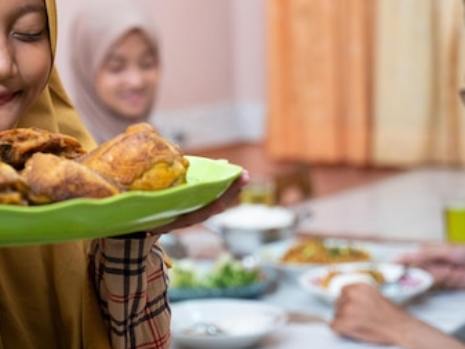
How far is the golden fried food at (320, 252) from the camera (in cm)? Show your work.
Edge pixels: (280, 257), (371, 257)
True size ≈ 21.9 cm
Size in pixels = 371 − 280 = 91 px
Focal length ≈ 1020 px
Depth = focal length × true size ÷ size in pixels = 1020 × 21.9 ÷ 91 = 245.5 cm
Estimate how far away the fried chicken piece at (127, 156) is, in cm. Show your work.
Edge pixels: (78, 161), (187, 161)
True size ≈ 11.4 cm
Size in pixels = 187 − 78 = 109 px
Depth = focal length × true size ÷ size in pixels = 1020 × 11.4 ÷ 109 = 106.7 cm
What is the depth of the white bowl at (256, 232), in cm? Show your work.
Edge pixels: (222, 244), (294, 212)
True size ≈ 20.1 cm
Size in pixels = √((294 − 222)² + (244 − 212)²) = 79 px
Depth = focal length × true size ÷ size in pixels = 1020 × 20.1 ÷ 79 = 259.5 cm
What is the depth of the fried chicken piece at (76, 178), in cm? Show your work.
Edge pixels: (28, 197), (118, 188)
True size ≈ 8.8 cm
Size in pixels = √((118 − 28)² + (197 − 188)²) = 90 px
Depth = focal length × true size ÷ size in pixels = 1020 × 8.8 ÷ 90 = 99.7 cm
